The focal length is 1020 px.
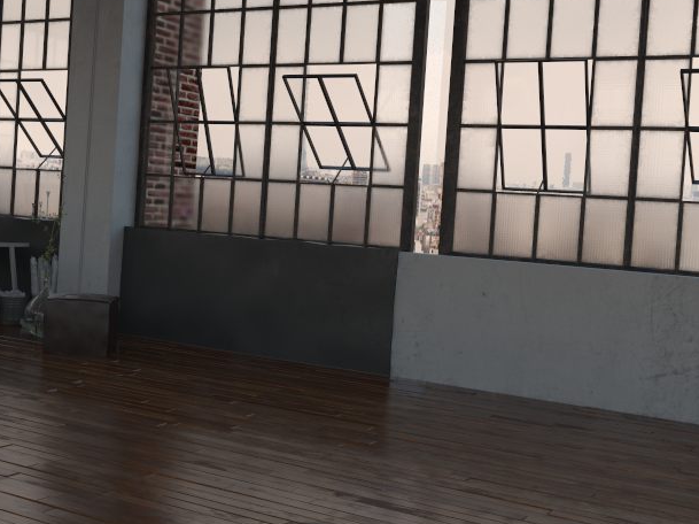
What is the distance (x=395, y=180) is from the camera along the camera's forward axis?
743cm

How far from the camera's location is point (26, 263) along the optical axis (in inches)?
353

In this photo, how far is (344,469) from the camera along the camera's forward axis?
460cm

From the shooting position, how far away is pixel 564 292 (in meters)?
6.72

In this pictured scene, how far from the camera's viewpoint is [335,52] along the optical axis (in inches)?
301

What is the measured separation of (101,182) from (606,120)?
407 cm

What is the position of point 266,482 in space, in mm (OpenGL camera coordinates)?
(-348, -922, -4286)

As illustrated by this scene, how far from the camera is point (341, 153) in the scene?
7873 mm

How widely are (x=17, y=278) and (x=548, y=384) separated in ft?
16.0

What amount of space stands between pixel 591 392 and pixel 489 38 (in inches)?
97.9

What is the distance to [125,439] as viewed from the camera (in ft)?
15.9

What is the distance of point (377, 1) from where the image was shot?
746cm

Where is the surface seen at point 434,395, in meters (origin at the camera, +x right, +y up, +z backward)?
(0.54, -0.86, -6.65)

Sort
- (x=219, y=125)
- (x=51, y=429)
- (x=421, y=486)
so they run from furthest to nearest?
(x=219, y=125)
(x=51, y=429)
(x=421, y=486)

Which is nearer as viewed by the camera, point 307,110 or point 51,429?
point 51,429

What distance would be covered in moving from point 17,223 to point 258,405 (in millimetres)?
4139

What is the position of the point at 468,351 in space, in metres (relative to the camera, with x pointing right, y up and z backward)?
(0.81, -0.61, -7.03)

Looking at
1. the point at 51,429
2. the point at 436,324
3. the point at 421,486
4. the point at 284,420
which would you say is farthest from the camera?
the point at 436,324

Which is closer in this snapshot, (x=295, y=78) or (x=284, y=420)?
(x=284, y=420)

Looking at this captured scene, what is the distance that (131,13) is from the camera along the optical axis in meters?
8.29

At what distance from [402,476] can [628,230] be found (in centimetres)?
283

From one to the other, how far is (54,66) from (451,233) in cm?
413

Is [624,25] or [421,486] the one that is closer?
[421,486]
